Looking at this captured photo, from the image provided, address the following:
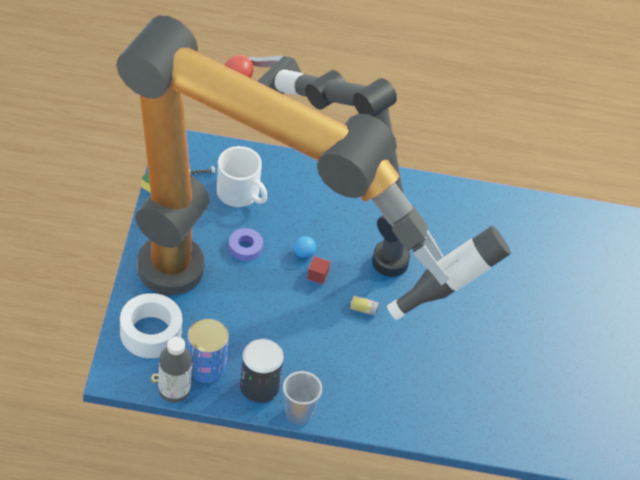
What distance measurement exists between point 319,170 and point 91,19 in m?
2.239

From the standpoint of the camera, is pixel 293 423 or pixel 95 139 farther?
pixel 95 139

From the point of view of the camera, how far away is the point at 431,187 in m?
3.900

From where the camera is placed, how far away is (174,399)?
3.519 m

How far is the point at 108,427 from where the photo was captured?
14.819ft

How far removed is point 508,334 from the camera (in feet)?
12.100

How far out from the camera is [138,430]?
4519 millimetres

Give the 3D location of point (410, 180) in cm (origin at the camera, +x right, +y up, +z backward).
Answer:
(18.6, 12.2, -390.7)

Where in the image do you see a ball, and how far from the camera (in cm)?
(305,247), 373.0 cm

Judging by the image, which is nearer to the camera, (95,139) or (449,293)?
(449,293)

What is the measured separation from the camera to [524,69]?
17.557 feet

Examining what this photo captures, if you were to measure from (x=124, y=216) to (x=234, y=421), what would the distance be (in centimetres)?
148.9

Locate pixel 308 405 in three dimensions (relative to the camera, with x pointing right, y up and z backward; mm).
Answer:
(-21, -300, -3456)

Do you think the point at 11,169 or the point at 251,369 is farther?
the point at 11,169

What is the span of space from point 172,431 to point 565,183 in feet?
4.306

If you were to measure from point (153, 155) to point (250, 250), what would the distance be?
0.402m

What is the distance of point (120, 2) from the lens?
5380mm

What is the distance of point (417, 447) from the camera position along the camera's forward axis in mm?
3513
